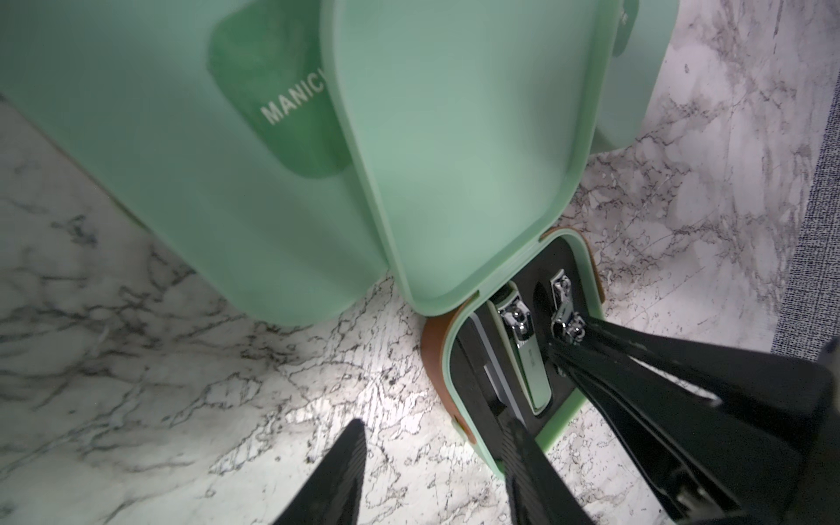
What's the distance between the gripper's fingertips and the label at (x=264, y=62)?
The label at (x=264, y=62) is located 108 mm from the end effector's fingertips.

